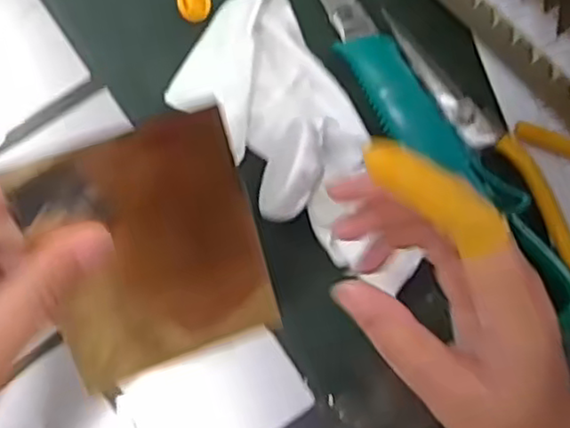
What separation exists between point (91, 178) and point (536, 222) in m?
0.28

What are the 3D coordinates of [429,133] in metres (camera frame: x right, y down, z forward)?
(0.078, -0.045, 0.363)

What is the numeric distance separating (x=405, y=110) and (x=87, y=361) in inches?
10.06

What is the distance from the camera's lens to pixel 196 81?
0.36m

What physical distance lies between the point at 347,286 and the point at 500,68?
0.639ft

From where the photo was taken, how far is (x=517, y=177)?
366 mm

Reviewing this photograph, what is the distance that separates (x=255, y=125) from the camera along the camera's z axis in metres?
0.38

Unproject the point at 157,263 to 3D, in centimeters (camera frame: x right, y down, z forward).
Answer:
(-8.6, 3.2, 45.1)

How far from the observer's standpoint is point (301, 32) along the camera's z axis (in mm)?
378

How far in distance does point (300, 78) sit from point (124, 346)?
210 millimetres

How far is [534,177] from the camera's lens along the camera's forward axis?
0.37m

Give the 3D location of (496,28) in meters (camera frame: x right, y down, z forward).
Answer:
(0.111, -0.098, 0.346)

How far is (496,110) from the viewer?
38.1 centimetres

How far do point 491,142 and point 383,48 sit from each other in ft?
0.26

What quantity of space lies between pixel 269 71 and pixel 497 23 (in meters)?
0.12

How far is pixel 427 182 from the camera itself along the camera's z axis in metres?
0.24

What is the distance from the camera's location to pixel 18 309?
218 mm

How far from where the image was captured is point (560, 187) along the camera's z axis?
37.2cm
